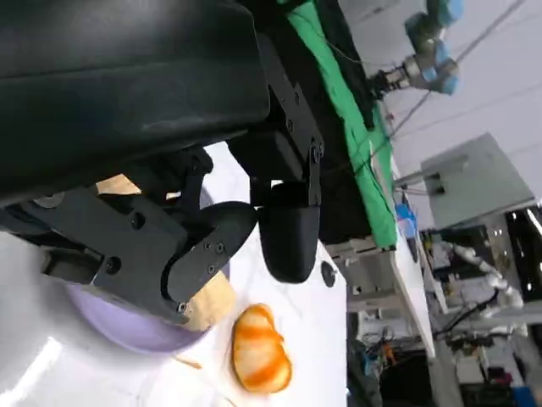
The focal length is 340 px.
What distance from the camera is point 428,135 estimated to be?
173.5cm

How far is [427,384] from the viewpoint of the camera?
1.485m

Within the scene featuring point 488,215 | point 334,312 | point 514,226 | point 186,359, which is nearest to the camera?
point 186,359

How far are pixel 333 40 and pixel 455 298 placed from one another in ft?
6.530

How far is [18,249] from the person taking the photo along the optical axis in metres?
0.228

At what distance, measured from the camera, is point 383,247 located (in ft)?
3.253

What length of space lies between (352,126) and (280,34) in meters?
0.318

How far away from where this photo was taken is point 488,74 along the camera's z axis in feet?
5.113

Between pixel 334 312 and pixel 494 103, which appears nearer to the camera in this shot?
pixel 334 312

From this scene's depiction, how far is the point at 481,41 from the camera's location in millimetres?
1515

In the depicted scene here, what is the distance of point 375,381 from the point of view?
119.2 centimetres

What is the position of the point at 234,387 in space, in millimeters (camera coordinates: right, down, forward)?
(-45, 198, 359)

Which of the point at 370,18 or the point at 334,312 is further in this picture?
the point at 370,18

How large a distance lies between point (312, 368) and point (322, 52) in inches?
30.82

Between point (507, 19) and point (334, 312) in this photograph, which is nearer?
point (334, 312)

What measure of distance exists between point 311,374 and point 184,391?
26.3 centimetres

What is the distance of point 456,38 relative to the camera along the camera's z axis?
1546 millimetres

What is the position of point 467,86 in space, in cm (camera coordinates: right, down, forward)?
(93.0, -57.4, 160.3)

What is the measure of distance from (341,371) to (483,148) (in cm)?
117.6

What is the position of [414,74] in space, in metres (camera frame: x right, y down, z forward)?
(0.497, -0.468, 1.184)

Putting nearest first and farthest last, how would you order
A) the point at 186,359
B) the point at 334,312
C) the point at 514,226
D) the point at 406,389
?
the point at 186,359, the point at 334,312, the point at 406,389, the point at 514,226

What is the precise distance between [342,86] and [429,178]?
0.681 m

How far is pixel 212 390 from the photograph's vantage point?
0.332 metres
